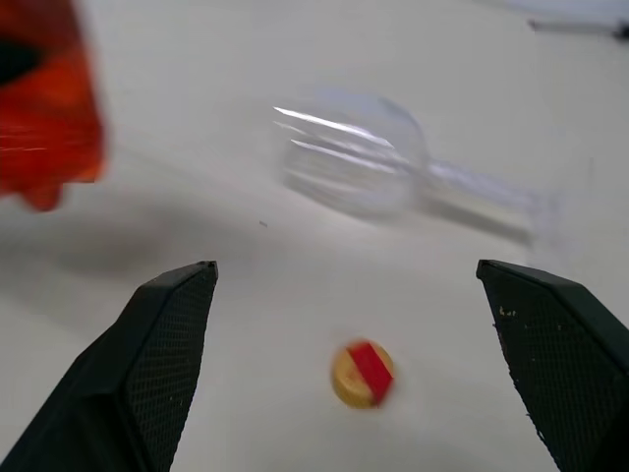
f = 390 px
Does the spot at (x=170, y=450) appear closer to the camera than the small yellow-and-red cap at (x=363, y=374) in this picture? yes
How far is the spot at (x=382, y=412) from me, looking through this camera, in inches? approximately 7.2 in
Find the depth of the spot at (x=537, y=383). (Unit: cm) approximately 7.8 cm
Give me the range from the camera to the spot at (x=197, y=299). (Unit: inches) approximately 3.5 in
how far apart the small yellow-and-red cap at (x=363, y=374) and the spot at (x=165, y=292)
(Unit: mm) approximately 132 mm
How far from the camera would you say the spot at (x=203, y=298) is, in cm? approximately 9.4 cm
